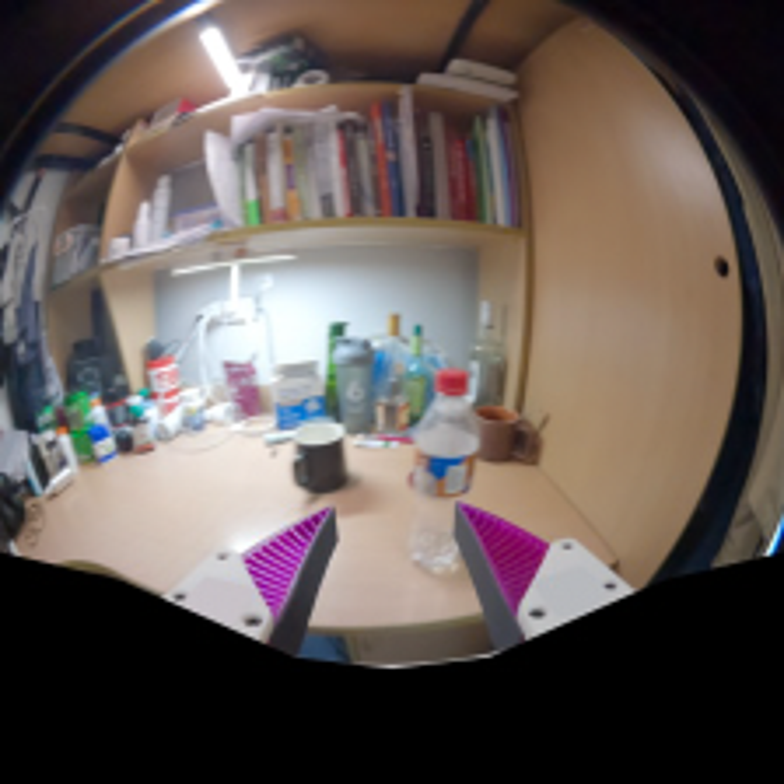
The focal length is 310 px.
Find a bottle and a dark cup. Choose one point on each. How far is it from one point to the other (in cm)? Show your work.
Bottle: at (446, 435), depth ≈ 28.3 cm
Dark cup: at (320, 463), depth ≈ 49.0 cm
Difference across the image ≈ 18.9 cm
Depth difference = 49.0 - 28.3 = 20.7 cm
Straight-line distance = √(difference across the image² + depth difference²) = √(18.9² + 20.7²) = 28.0 cm
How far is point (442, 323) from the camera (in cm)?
97.9
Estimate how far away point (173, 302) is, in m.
0.803
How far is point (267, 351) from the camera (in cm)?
92.4
